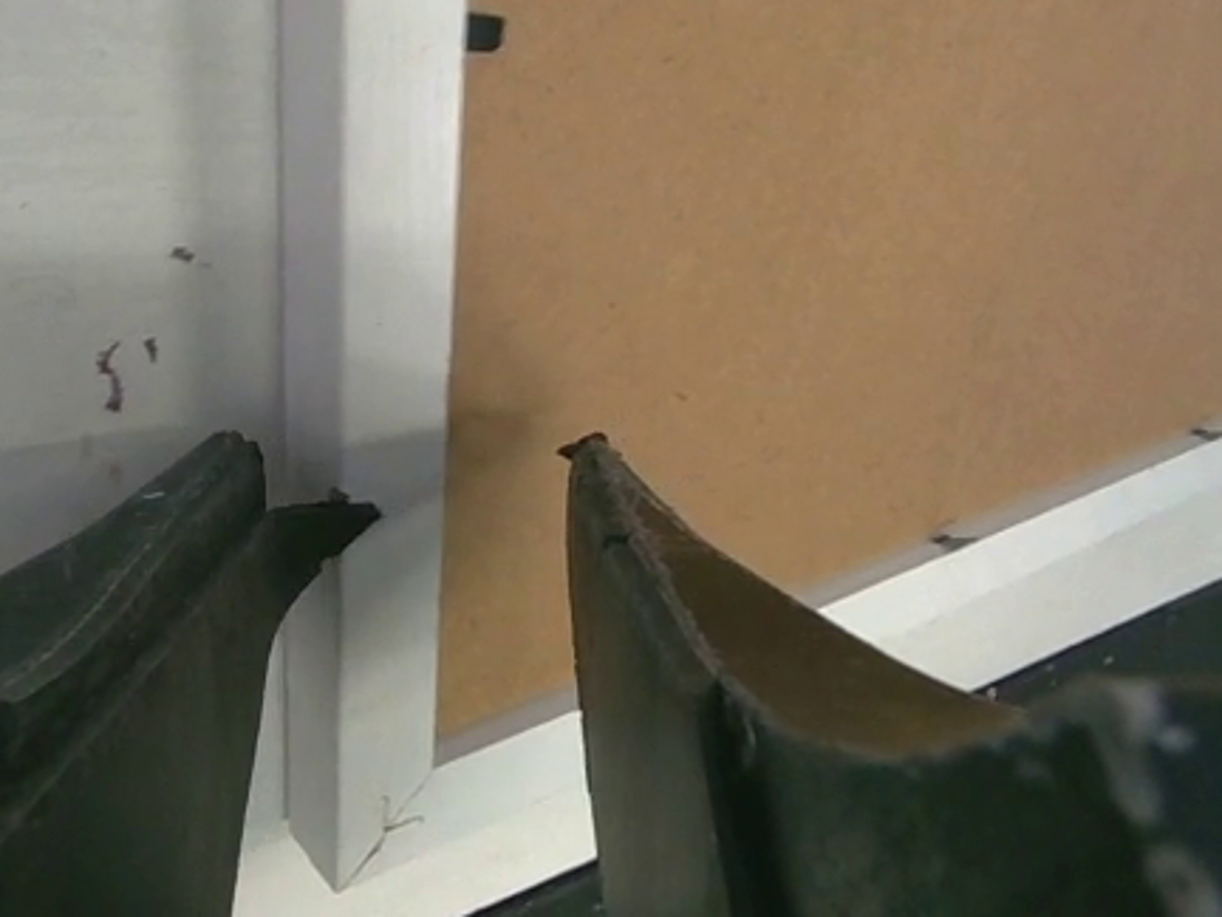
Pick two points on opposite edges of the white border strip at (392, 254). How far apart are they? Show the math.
Actual size: about 2.0 cm
Opposite edges: (284, 254), (454, 254)
Apparent size = 454 - 284 = 170 px
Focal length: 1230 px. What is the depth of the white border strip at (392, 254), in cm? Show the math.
Distance from the camera = focal length * actual size / apparent size = 1230 * 2.0 / 170 = 14.5 cm
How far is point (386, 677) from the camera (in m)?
0.163
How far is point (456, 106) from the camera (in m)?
0.137
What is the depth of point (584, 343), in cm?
17.4
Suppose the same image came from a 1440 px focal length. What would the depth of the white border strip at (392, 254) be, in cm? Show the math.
Distance from the camera = focal length * actual size / apparent size = 1440 * 2.0 / 170 = 16.9 cm
